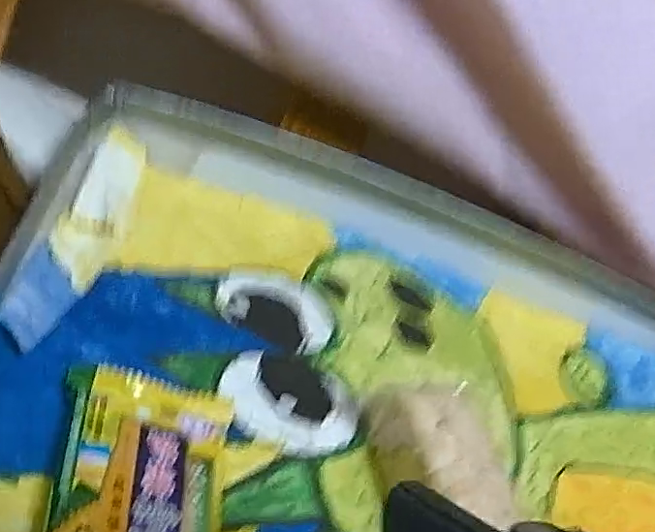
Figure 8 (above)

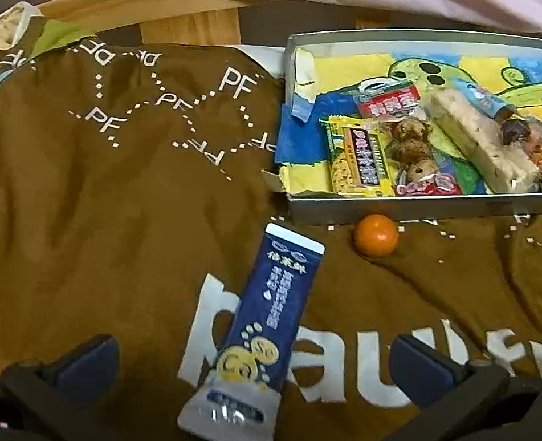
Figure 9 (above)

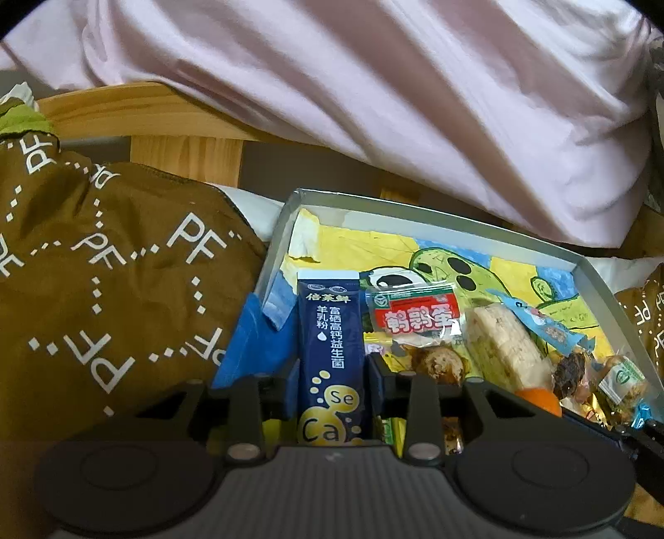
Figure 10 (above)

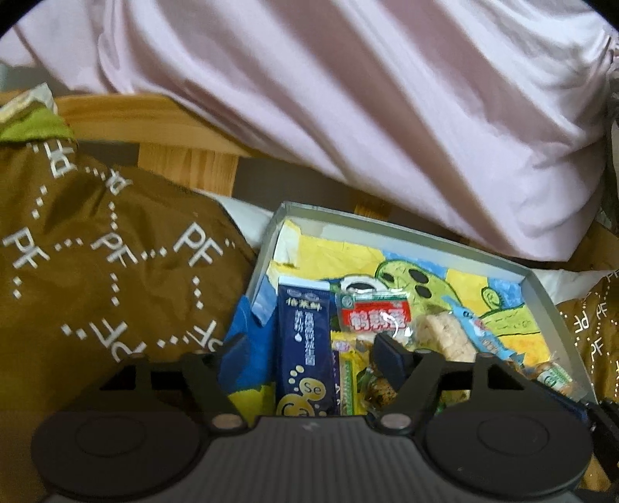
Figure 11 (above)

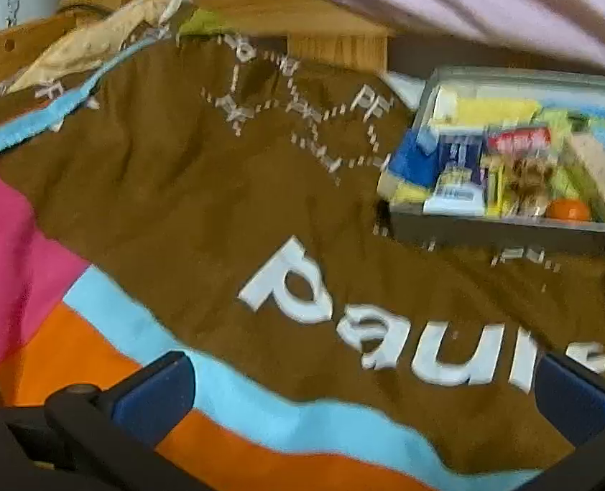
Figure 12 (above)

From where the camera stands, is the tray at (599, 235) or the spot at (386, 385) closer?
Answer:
the spot at (386, 385)
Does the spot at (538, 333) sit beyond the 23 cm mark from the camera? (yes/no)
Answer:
yes
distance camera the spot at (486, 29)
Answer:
52.7 cm
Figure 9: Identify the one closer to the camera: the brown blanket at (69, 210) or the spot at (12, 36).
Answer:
the brown blanket at (69, 210)
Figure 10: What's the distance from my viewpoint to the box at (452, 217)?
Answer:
28.3 cm
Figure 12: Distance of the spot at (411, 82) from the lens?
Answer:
57.4 cm
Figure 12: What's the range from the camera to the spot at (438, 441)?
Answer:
23.6 cm
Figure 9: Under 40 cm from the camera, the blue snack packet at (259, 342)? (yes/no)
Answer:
yes
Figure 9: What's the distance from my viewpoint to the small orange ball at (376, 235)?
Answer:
30.6 cm
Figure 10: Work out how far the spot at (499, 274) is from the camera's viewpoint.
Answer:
28.0 cm
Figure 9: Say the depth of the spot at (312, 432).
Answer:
19.3 cm
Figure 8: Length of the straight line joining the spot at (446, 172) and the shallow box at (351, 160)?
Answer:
6.1 cm
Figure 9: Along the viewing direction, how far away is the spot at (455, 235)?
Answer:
31.8 cm
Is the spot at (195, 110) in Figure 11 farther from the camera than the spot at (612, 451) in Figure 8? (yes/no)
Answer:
no
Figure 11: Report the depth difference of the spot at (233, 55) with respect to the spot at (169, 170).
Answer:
-6.0 cm
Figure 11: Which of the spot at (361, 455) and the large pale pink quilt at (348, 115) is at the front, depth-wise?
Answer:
the spot at (361, 455)
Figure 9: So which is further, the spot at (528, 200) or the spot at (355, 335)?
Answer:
the spot at (528, 200)
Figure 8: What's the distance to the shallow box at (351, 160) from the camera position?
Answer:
34.5 cm
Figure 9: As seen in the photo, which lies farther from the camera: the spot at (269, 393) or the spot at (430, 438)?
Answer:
the spot at (269, 393)
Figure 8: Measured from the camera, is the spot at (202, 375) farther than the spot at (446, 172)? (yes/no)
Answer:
no
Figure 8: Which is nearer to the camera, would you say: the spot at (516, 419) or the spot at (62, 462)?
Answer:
the spot at (62, 462)
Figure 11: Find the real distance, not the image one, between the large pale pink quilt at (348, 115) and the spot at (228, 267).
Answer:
18.9 cm
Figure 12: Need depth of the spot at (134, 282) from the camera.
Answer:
26.8 cm
